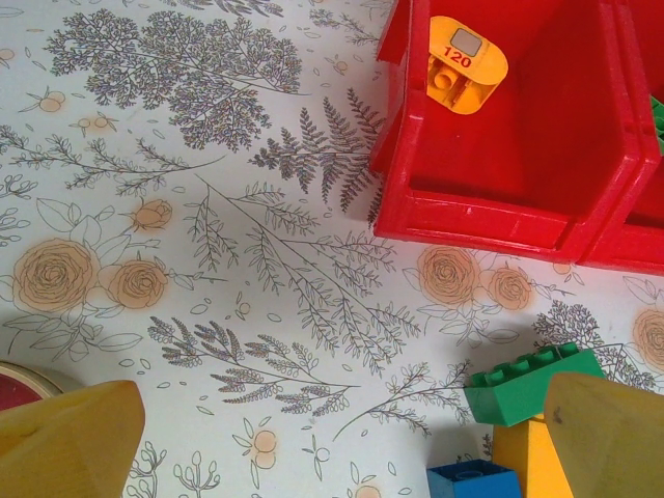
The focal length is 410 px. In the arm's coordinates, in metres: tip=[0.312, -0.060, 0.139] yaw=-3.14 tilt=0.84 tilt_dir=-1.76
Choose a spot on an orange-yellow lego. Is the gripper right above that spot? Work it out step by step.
Orange-yellow lego: at (467, 64)
Going straight down, the gripper lands at: (293, 402)
Gap right in the image ~ 0.101 m
Gap up in the image ~ 0.199 m
Image right, in the arm's axes = (cos(yaw), sin(yaw)) = (cos(-3.14), sin(-3.14)) = (-1.000, -0.002)
Image up, in the arm's axes = (-sin(yaw), cos(yaw)) = (0.002, -1.000)
Move = gap right * image right + gap up * image up = 0.101 * (-1.000, -0.002) + 0.199 * (0.002, -1.000) = (-0.101, -0.199) m
Target = tip + move = (0.312, -0.060) + (-0.101, -0.199) = (0.211, -0.259) m
Length of the move = sqrt((-0.101)**2 + (-0.199)**2) = 0.223 m
Lined up (within 0.02 m)? 0.223 >= 0.02, so no
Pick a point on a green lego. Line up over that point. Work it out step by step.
Green lego: at (505, 394)
Going straight down, the gripper lands at: (293, 402)
Gap right in the image ~ 0.101 m
Gap up in the image ~ 0.002 m
Image right, in the arm's axes = (cos(yaw), sin(yaw)) = (cos(-3.14), sin(-3.14)) = (-1.000, -0.002)
Image up, in the arm's axes = (-sin(yaw), cos(yaw)) = (0.002, -1.000)
Move = gap right * image right + gap up * image up = 0.101 * (-1.000, -0.002) + 0.002 * (0.002, -1.000) = (-0.101, -0.002) m
Target = tip + move = (0.312, -0.060) + (-0.101, -0.002) = (0.211, -0.062) m
Length of the move = sqrt((-0.101)**2 + (-0.002)**2) = 0.101 m
Lined up to begin with (within 0.02 m)? 0.101 >= 0.02, so no
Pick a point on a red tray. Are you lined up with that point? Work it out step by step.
Red tray: at (526, 175)
Going straight down, the gripper lands at: (293, 402)
Gap right in the image ~ 0.152 m
Gap up in the image ~ 0.140 m
Image right, in the arm's axes = (cos(yaw), sin(yaw)) = (cos(-3.14), sin(-3.14)) = (-1.000, -0.002)
Image up, in the arm's axes = (-sin(yaw), cos(yaw)) = (0.002, -1.000)
Move = gap right * image right + gap up * image up = 0.152 * (-1.000, -0.002) + 0.140 * (0.002, -1.000) = (-0.152, -0.140) m
Target = tip + move = (0.312, -0.060) + (-0.152, -0.140) = (0.160, -0.200) m
Length of the move = sqrt((-0.152)**2 + (-0.140)**2) = 0.207 m
Lined up (within 0.02 m)? 0.207 >= 0.02, so no
